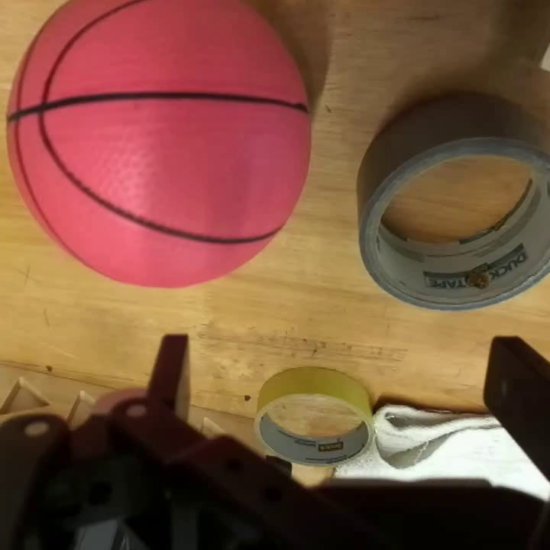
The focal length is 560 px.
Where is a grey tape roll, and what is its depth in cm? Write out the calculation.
Position in the image: (464, 273)
Opposite edges: (467, 94), (471, 308)
Apparent span = sqrt((471 - 467)^2 + (308 - 94)^2) = 214 px
Actual span ≈ 9.7 cm
Depth = focal length * actual span / apparent span = 560 * 9.7 / 214 = 25.4 cm
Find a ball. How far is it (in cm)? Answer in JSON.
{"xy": [159, 117], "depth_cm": 17.1}
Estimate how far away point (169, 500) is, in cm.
9.8
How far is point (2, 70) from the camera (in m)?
0.283
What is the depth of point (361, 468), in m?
0.426
